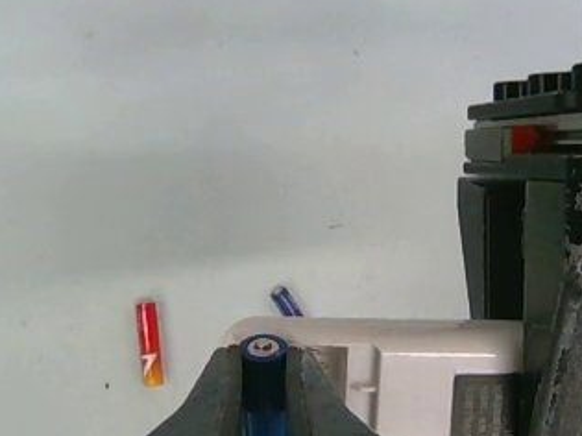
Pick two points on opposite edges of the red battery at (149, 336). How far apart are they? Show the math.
Actual size ~ 4.5 cm
Endpoints: (145, 301), (155, 387)
Size in the image = sqrt((155 - 145)**2 + (387 - 301)**2) = 87 px
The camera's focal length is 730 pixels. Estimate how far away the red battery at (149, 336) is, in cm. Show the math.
Depth = focal length * actual size / size in the image = 730 * 4.5 / 87 = 37.8 cm
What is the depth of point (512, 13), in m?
0.54
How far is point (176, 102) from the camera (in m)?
0.40
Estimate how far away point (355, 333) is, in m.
0.17
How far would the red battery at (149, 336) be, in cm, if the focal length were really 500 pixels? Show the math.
Depth = focal length * actual size / size in the image = 500 * 4.5 / 87 = 25.9 cm
